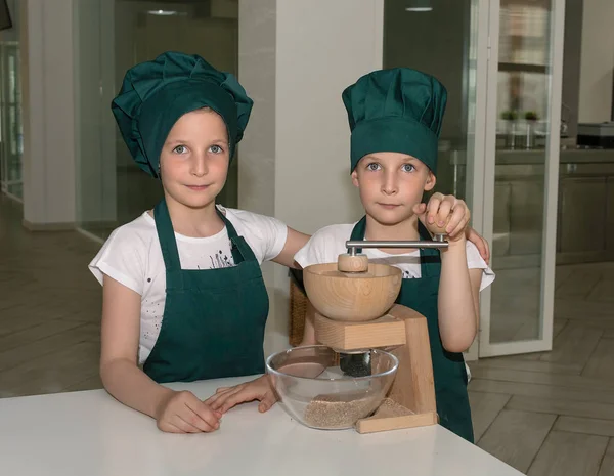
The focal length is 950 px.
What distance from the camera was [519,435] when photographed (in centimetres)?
326

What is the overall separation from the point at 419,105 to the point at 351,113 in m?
0.13

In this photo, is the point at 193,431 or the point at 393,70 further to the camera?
the point at 393,70

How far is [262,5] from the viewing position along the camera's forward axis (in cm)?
327

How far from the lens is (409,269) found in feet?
5.79

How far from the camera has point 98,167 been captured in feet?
25.6

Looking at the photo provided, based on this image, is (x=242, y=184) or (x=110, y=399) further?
(x=242, y=184)

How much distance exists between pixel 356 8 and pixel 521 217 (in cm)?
153

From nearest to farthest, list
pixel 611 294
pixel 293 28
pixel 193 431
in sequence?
pixel 193 431, pixel 293 28, pixel 611 294

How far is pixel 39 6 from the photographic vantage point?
8031mm

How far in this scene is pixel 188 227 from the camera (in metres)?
1.84

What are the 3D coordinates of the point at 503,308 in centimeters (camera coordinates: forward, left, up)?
(446, -92, -33)

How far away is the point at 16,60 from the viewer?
37.6ft

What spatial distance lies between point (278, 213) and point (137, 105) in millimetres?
1478

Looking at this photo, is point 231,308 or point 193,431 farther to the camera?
point 231,308

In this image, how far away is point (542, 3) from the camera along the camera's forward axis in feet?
14.2

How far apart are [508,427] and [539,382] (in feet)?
2.16

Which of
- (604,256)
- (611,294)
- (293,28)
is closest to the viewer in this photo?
(293,28)

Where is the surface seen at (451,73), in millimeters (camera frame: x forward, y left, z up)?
(3996, -608, 691)

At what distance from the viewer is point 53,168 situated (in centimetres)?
824

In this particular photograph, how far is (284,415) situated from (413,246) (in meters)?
0.33

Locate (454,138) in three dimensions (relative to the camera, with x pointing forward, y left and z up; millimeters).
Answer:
(4117, -639, 429)

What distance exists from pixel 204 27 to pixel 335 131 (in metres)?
1.94
